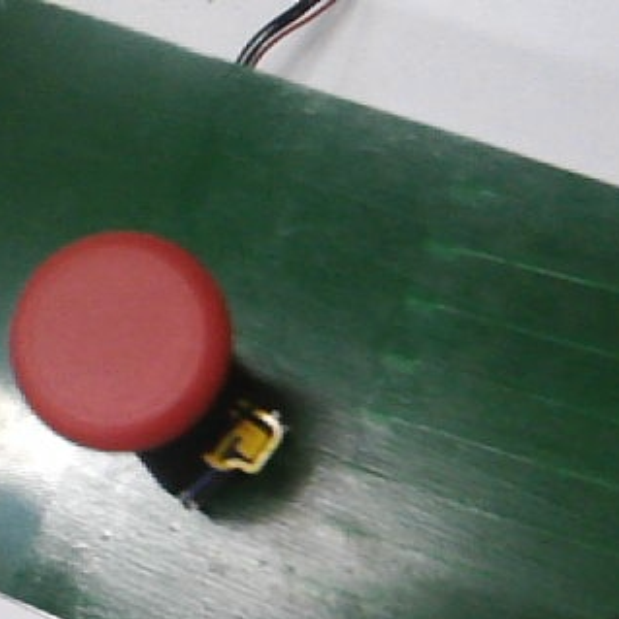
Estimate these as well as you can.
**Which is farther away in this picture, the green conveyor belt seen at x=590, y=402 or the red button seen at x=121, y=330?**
Measured from the camera, the farther of the green conveyor belt seen at x=590, y=402 and the red button seen at x=121, y=330 is the green conveyor belt.

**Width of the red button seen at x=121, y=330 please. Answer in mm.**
The physical width of the red button seen at x=121, y=330 comes out to 37 millimeters.

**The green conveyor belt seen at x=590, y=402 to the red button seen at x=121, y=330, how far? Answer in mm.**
The actual distance between the green conveyor belt seen at x=590, y=402 and the red button seen at x=121, y=330 is close to 119 millimeters.

